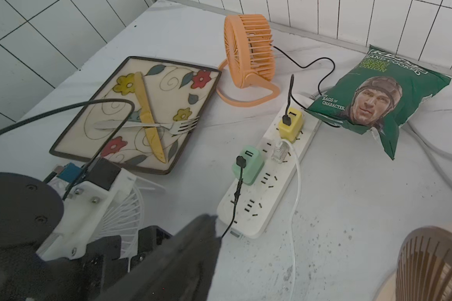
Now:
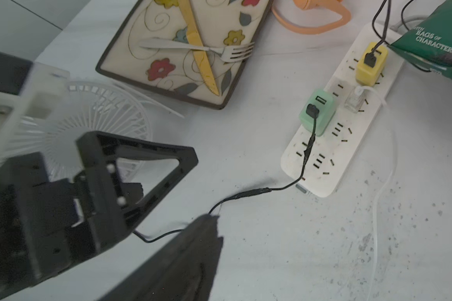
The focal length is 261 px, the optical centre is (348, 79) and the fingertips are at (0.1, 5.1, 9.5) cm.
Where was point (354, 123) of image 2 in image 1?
[278, 171]
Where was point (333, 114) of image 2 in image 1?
[261, 166]
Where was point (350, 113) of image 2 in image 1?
[276, 163]
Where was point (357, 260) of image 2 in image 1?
[282, 289]
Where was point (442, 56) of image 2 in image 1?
[339, 113]
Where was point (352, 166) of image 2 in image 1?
[278, 208]
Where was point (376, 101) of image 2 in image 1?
[295, 152]
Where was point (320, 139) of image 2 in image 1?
[251, 187]
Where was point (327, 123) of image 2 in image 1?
[257, 174]
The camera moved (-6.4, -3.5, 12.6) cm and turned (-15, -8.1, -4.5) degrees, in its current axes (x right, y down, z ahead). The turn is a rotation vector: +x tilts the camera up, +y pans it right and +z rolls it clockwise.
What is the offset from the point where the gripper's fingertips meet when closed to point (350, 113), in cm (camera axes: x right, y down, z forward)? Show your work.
In image 1: (276, 163)
Lens distortion: small
Without the rotation = (276, 163) rotated by (15, 8.1, 4.5) degrees = (314, 87)
Disparity in x = 314 - 350 = -36 px
Pixels from centre = 314 - 348 = -34 px
Depth = (focal length * move right - pixels from centre * move ahead) / disparity = (261 * (-6.4) - (-34) * 12.6) / (-36) = (-1670.4 - (-428.4)) / (-36) = -1242 / (-36) = 34.5 cm
Right of the camera ≈ 0.3 cm
Down from the camera ≈ 4.2 cm
From the fingertips = (right, down, depth) - fingertips = (0.3, 4.2, 34.5) - (0.1, 5.1, 9.5) = (0.2, -0.9, 25.0) cm
Between the fingers? no
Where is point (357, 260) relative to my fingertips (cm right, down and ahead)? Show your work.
In image 1: (282, 289)
Lens distortion: small
Without the rotation = (282, 289) rotated by (15, 8.1, 4.5) degrees = (316, 187)
Disparity in y = 187 - 260 = -73 px
Pixels from centre = 187 - 79 = 108 px
Depth = (focal length * move down - pixels from centre * move ahead) / disparity = (261 * (-3.5) - 108 * 12.6) / (-73) = (-913.5 - 1360.8) / (-73) = -2274.3 / (-73) = 31.2 cm
Right of the camera ≈ 1.1 cm
Down from the camera ≈ 20.3 cm
From the fingertips = (right, down, depth) - fingertips = (1.1, 20.3, 31.2) - (0.1, 5.1, 9.5) = (1.0, 15.2, 21.7) cm
Between the fingers? no
